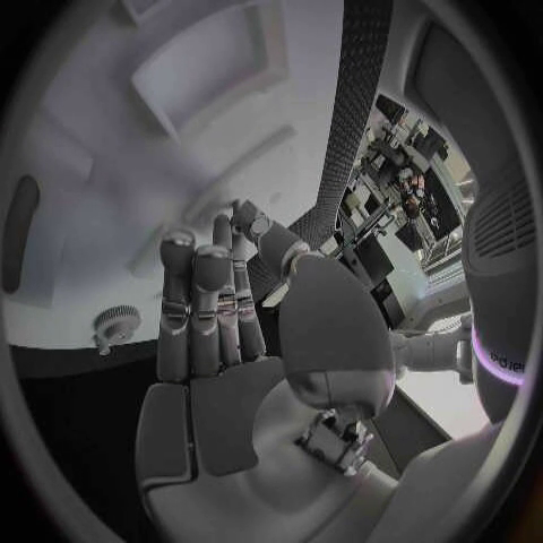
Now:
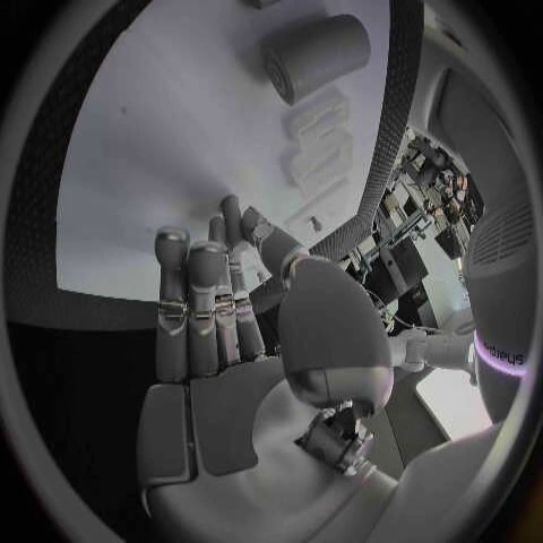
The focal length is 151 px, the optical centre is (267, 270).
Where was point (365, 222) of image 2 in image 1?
[327, 222]
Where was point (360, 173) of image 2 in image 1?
[316, 133]
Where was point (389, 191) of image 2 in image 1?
[350, 190]
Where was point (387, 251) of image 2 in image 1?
[351, 250]
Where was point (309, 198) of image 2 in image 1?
[220, 166]
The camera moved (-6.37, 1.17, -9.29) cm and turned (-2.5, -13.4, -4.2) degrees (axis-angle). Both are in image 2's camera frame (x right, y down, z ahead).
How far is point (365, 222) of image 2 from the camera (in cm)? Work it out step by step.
Same point in image 1: (327, 222)
Lens distortion: too large to triangulate
Depth: about 42.5 cm
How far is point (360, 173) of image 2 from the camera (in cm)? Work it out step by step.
Same point in image 1: (316, 133)
Lens distortion: too large to triangulate
Depth: about 19.9 cm
